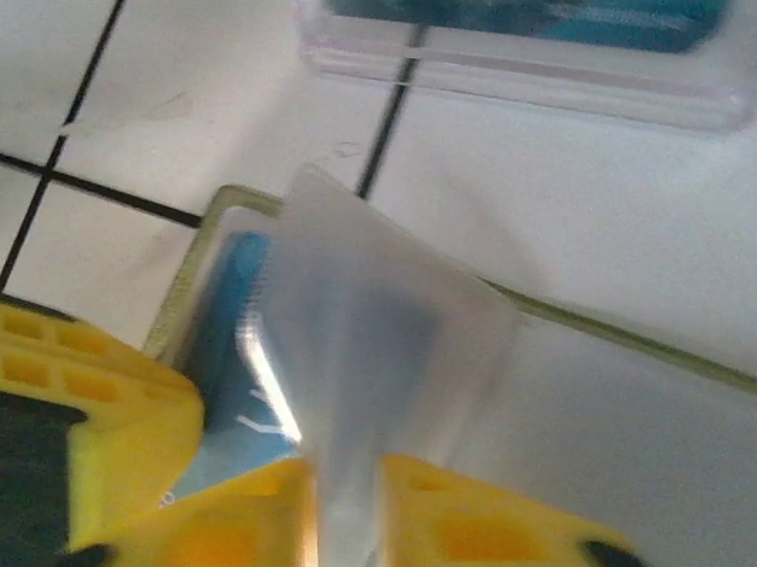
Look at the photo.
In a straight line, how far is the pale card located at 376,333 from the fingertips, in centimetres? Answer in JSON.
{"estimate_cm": 3.8}

